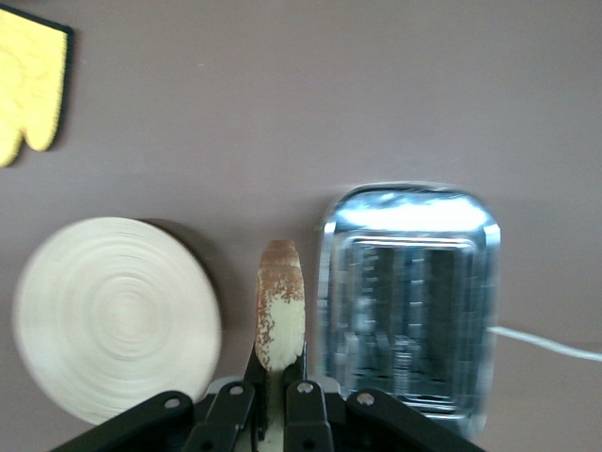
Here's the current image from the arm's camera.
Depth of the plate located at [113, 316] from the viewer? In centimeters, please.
The camera is 53.9 cm from the plate located at [113, 316].
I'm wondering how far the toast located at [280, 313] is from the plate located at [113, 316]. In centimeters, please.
Somewhere around 50.4 cm.
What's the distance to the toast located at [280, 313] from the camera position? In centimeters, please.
Its depth is about 12.9 cm.
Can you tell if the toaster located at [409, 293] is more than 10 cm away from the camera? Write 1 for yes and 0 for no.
1
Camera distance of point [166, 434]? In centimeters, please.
10.3 cm.
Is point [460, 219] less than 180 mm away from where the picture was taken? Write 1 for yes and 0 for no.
0
